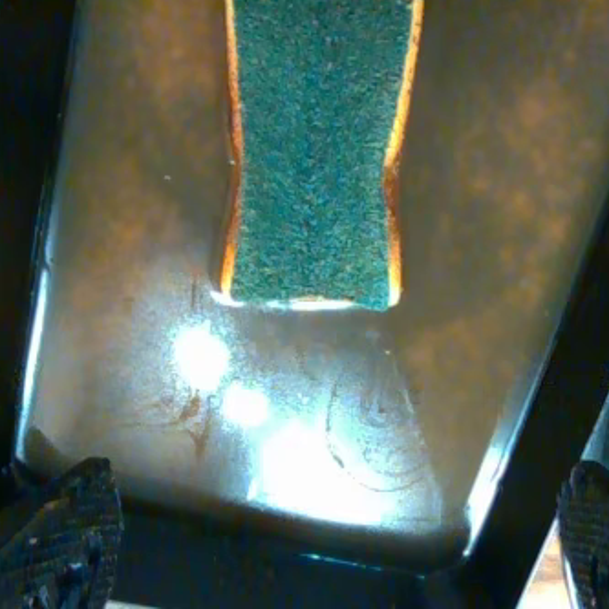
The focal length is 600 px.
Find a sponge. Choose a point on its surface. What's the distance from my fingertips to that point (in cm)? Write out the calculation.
Where the fingertips would meet: pixel (336, 491), depth ≈ 9.5 cm
Sponge: pixel (322, 33), depth ≈ 15.2 cm
Ahead = object depth − fingertip depth = 15.2 − 9.5 = 5.7 cm
Right of the fingertips ≈ -0.4 cm
Down from the fingertips ≈ -9.7 cm
Distance = √(ahead² + right² + down²) = √(5.7² + (-0.4)² + (-9.7)²) = 11.3 cm
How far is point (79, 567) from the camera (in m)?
0.084
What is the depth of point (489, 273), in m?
0.202
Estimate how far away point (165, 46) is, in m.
0.177
